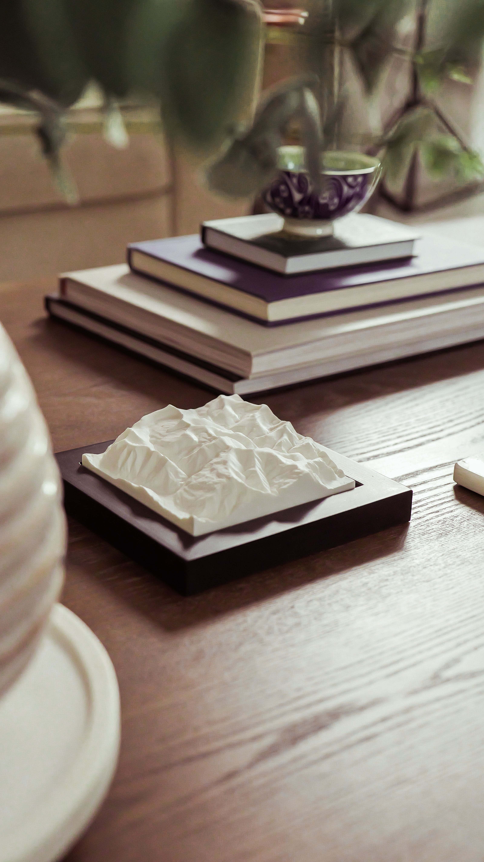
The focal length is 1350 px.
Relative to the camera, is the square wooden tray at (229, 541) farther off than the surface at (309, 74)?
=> Yes.
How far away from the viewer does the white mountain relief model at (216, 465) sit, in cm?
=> Around 76.3 cm.
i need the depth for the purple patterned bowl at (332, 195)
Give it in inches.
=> That's 40.2 in.
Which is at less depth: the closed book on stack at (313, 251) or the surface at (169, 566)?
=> The closer one is the surface at (169, 566).
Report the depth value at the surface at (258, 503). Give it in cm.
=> 74.9 cm.
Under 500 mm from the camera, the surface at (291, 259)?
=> No.
